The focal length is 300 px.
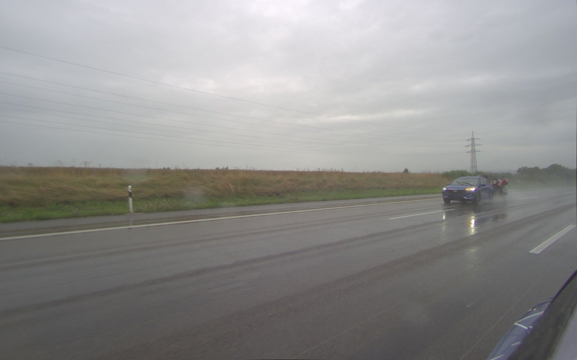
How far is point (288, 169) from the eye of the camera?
3176 centimetres

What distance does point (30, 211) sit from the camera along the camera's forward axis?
12.1 meters

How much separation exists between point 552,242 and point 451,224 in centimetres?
266

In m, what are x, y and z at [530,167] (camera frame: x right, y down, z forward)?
(59.17, -2.11, 71.87)

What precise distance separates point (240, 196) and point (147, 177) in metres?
5.87

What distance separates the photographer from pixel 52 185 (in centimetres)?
1392

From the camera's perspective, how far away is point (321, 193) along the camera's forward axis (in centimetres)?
2313

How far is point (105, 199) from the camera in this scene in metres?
14.4

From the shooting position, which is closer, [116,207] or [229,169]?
[116,207]

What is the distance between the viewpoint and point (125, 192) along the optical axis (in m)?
15.2

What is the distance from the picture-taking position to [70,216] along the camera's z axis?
36.3ft

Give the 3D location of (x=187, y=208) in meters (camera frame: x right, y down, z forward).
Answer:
(-4.47, 1.43, 13.75)

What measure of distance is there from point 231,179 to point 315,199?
19.9 ft

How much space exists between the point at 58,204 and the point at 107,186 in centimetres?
254

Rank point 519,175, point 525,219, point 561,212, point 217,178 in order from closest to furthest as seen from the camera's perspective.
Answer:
point 525,219 → point 561,212 → point 217,178 → point 519,175

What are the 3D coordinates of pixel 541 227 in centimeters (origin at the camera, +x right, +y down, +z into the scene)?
(786, 149, 911)

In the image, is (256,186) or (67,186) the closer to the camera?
(67,186)

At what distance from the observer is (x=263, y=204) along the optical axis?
1626 cm

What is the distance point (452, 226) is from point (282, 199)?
10184mm

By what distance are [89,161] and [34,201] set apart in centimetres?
434

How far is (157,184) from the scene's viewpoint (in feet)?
56.1

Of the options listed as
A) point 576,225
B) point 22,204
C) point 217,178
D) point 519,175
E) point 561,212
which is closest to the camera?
point 576,225

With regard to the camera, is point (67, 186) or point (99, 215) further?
point (67, 186)
